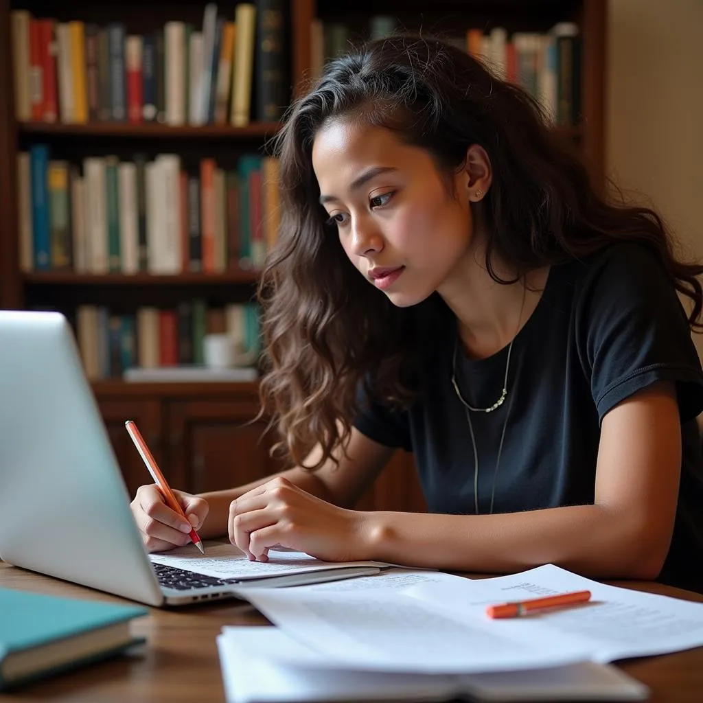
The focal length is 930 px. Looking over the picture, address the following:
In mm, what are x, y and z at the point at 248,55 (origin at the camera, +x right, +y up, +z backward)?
(-285, 816, -2568)

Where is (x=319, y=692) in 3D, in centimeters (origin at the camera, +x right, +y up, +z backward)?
(-2, -21, -58)

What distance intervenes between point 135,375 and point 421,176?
4.90 ft

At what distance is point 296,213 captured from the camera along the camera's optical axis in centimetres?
151

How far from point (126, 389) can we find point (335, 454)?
3.73 ft

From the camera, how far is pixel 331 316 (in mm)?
1511

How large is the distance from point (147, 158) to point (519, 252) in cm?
174

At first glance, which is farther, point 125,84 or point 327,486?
point 125,84

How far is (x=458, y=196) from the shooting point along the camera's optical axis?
4.41 ft

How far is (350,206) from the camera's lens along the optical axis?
1278mm

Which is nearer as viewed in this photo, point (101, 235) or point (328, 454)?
point (328, 454)

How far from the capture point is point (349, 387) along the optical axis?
153 cm

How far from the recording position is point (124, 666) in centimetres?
70

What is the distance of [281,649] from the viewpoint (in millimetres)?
644

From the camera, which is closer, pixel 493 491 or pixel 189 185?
pixel 493 491

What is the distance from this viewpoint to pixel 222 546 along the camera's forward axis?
1.13 metres

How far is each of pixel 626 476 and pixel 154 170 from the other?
74.9 inches

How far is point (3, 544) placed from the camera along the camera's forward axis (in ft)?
3.35

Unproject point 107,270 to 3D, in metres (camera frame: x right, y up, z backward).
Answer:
(-0.69, 0.23, -2.62)

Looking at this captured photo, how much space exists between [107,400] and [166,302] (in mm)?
476

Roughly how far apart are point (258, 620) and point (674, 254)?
0.96 metres
